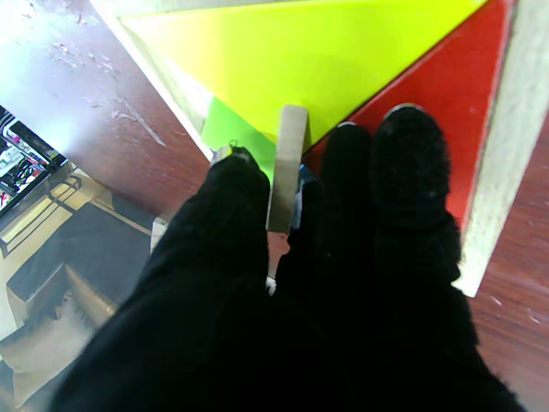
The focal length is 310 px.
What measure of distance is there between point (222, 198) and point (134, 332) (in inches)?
1.91

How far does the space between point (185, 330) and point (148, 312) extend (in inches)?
0.40

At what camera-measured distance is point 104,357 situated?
65mm

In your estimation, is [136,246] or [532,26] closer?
[532,26]

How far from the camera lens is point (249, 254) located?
97 millimetres

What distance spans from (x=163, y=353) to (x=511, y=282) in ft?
0.515

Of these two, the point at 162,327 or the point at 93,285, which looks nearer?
the point at 162,327

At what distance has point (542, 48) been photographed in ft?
0.218

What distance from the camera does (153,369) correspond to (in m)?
0.063

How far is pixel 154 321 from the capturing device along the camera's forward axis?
0.071m

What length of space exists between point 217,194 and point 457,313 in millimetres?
83

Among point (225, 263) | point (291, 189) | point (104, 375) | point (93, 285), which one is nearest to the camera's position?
point (104, 375)

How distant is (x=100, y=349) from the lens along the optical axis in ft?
0.221

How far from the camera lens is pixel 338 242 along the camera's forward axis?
0.367 ft

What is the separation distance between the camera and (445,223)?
0.098 m

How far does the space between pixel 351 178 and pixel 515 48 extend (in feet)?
0.192

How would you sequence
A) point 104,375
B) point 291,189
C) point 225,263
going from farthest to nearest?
point 291,189 > point 225,263 > point 104,375

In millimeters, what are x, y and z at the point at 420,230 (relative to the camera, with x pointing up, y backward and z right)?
(-7, -97, 45)

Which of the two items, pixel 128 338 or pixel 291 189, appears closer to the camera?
pixel 128 338

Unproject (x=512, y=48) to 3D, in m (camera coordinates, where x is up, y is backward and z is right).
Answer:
(0.035, -0.069, 0.053)

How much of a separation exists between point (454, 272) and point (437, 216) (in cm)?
1.9

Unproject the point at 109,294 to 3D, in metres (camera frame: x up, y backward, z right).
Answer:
(-0.185, -0.655, -0.347)

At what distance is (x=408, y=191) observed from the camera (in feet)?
0.305
